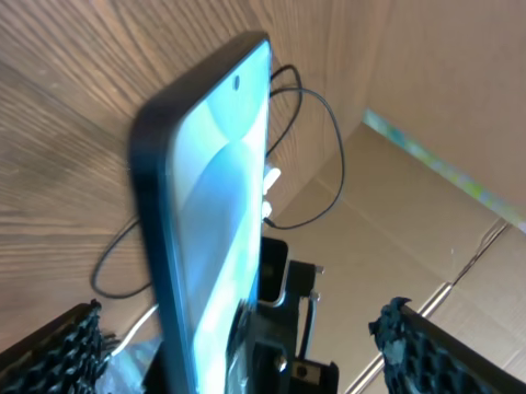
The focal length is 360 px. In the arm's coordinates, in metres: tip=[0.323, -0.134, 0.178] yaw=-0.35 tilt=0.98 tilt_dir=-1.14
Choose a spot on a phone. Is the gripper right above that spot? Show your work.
Phone: at (201, 124)
Where the gripper would land: (215, 312)
Error right in the picture ≈ 0.016 m (measured in the arm's xy plane; from this camera angle, the point appears left of the landing spot)
Error up in the picture ≈ 0.049 m
Picture right, in the arm's axes = (cos(yaw), sin(yaw)) = (cos(-0.35), sin(-0.35)) = (0.939, -0.343)
Picture up, in the arm's axes = (-sin(yaw), cos(yaw)) = (0.343, 0.939)
Move = error right * picture right + error up * picture up = 0.016 * (0.939, -0.343) + 0.049 * (0.343, 0.939) = (0.032, 0.041) m
New position = tip + move = (0.323, -0.134) + (0.032, 0.041) = (0.355, -0.093) m
Length of the move = sqrt(0.032^2 + 0.041^2) = 0.052 m
Lined up (within 0.02 m)? 0.052 >= 0.02, so no
